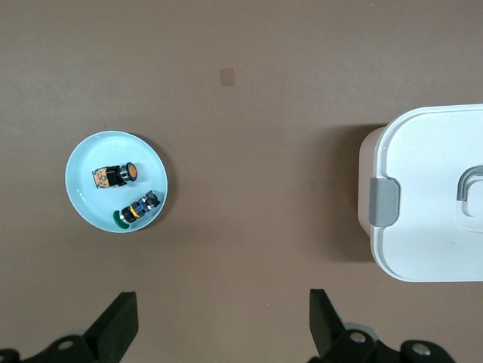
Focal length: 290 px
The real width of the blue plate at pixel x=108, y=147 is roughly 186mm.
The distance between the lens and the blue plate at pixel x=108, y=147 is 524mm.
